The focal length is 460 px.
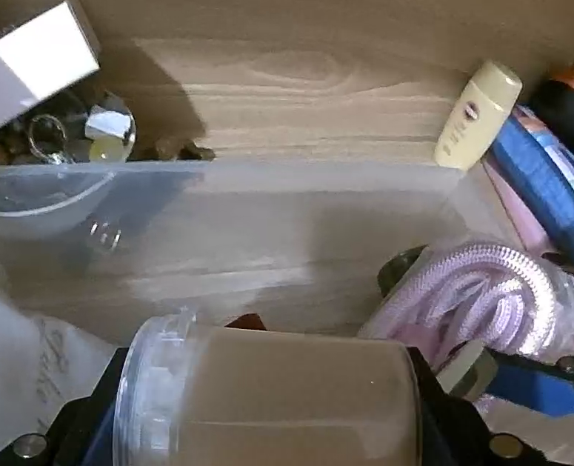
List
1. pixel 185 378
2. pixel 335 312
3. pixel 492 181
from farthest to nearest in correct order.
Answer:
pixel 492 181 > pixel 335 312 > pixel 185 378

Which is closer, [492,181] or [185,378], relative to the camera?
[185,378]

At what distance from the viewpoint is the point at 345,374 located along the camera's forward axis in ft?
0.323

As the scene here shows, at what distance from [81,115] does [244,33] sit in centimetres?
11.6

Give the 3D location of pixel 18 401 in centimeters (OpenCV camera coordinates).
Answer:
(-8.1, 5.1, 11.3)

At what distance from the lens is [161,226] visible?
205 millimetres

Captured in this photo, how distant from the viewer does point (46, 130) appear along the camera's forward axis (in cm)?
18.2

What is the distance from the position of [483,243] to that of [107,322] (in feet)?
0.586

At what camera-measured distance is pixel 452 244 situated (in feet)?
0.659

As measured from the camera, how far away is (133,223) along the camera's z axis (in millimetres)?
197

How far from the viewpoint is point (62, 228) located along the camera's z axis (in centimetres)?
18.6

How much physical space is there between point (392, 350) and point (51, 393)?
0.341ft

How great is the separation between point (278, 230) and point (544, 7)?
30.8 centimetres

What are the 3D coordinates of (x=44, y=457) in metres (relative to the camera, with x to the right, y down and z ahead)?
(-0.044, 0.041, 0.068)

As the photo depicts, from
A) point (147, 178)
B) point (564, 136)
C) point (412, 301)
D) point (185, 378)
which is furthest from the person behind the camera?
point (564, 136)

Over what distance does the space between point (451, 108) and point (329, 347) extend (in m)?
0.333

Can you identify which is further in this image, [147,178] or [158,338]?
[147,178]

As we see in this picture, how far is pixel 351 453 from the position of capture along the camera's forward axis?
86 mm

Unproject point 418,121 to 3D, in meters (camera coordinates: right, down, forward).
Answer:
(0.115, -0.097, 0.375)

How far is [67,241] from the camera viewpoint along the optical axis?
0.193m

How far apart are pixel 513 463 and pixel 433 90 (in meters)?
0.338

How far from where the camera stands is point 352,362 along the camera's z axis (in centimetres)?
10.2

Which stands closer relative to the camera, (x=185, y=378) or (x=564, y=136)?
(x=185, y=378)
